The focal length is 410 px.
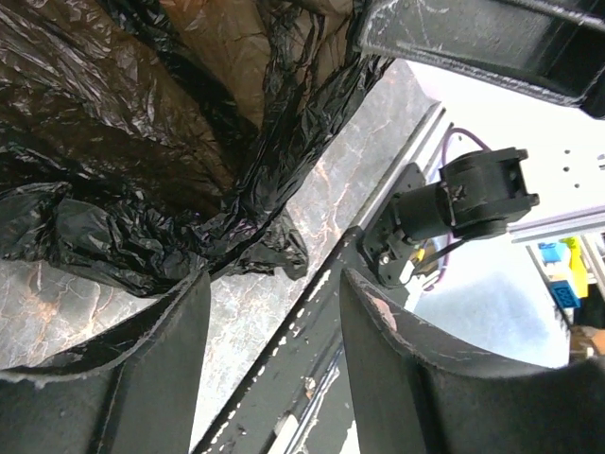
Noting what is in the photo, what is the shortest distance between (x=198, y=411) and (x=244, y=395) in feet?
0.13

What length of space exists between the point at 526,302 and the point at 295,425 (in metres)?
0.61

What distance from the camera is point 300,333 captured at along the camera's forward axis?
36.6 centimetres

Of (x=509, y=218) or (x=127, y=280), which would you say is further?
(x=509, y=218)

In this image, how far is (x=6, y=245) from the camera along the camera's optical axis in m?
0.19

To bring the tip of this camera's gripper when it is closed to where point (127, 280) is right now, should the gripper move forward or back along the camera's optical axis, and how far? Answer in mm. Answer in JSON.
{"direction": "forward", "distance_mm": 72}

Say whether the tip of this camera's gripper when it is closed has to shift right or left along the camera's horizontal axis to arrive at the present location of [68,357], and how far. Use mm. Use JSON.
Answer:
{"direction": "left", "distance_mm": 33}

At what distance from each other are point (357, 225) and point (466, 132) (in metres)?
0.39

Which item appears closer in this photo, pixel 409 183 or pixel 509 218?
pixel 509 218

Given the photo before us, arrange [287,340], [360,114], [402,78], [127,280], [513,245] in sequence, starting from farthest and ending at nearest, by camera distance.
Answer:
[513,245] → [402,78] → [360,114] → [287,340] → [127,280]

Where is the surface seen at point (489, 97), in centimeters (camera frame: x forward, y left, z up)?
(68.8, -30.6, 21.3)

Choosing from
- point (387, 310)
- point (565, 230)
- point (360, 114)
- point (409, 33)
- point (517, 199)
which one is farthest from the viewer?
point (565, 230)

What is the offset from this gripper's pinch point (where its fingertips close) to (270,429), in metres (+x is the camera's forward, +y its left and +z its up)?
(0.171, 0.015, -0.141)

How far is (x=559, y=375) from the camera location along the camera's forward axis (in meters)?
0.04

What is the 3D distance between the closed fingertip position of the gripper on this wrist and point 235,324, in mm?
187

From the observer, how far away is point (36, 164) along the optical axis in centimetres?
21.4

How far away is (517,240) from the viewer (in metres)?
0.80

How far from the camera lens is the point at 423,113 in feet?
2.19

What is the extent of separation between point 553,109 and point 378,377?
70.3 cm

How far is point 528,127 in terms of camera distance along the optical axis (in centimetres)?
68.7

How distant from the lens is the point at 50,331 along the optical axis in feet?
0.75

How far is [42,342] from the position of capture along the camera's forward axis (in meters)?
0.23

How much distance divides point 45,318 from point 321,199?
0.914 feet

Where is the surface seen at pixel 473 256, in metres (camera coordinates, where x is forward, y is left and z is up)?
(0.661, -0.269, -0.047)

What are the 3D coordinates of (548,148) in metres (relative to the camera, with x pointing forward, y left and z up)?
(0.415, -0.242, 0.078)

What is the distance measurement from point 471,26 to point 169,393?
135 mm

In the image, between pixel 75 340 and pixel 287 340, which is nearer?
pixel 75 340
